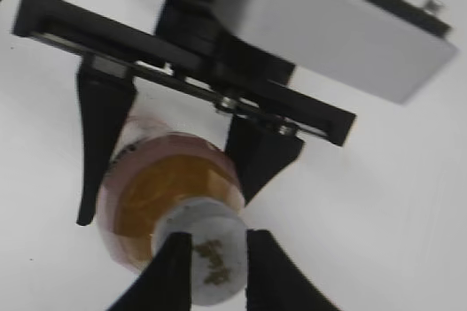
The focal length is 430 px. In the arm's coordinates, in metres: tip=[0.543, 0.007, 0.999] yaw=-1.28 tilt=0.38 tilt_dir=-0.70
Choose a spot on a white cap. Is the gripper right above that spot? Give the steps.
White cap: at (218, 230)
Where the gripper would land: (221, 266)
Error right in the picture ≈ 0.000 m
Error up in the picture ≈ 0.010 m
Picture right, in the arm's axes = (cos(yaw), sin(yaw)) = (cos(-1.28), sin(-1.28)) = (0.287, -0.958)
Picture up, in the arm's axes = (-sin(yaw), cos(yaw)) = (0.958, 0.287)
Move = error right × picture right + error up × picture up = 0.000 × (0.287, -0.958) + 0.010 × (0.958, 0.287) = (0.010, 0.003) m
Goal = tip + move = (0.543, 0.007) + (0.010, 0.003) = (0.553, 0.010) m
Length of the move = √(0.010² + 0.003²) = 0.010 m
Lined up (within 0.02 m)? 0.010 < 0.02, so yes
